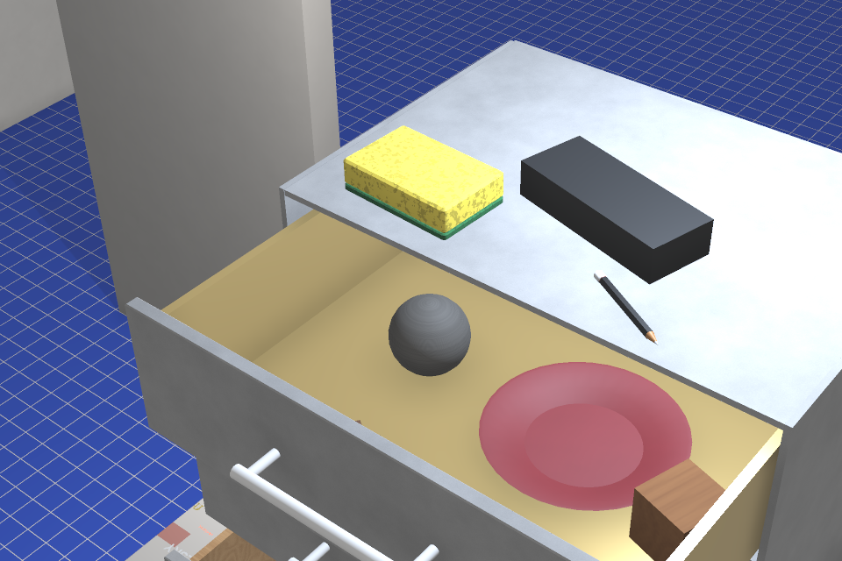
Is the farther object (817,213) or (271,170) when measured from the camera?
(271,170)

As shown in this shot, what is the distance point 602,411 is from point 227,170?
1.623m

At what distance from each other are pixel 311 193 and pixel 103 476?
1799 millimetres

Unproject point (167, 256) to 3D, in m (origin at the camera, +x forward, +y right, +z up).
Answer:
(2.853, -0.547, 0.052)

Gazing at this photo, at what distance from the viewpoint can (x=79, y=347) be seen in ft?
9.932

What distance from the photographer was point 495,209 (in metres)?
1.037

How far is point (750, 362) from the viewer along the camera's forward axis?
889 millimetres

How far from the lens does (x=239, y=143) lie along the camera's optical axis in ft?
8.117

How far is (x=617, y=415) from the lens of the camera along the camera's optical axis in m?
1.033

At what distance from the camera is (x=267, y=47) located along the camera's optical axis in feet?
7.484

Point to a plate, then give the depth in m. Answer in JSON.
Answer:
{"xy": [582, 434], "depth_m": 1.017}

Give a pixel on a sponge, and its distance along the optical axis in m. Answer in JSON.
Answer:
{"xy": [424, 181], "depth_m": 1.017}

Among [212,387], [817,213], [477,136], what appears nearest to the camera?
[212,387]

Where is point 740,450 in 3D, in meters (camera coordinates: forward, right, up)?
(1.006, 0.243, -0.130)

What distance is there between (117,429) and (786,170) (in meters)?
2.017

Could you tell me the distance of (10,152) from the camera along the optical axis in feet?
12.136

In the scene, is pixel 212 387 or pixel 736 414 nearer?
pixel 212 387

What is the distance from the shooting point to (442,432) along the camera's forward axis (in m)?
1.027

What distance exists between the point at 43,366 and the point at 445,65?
5.427 feet
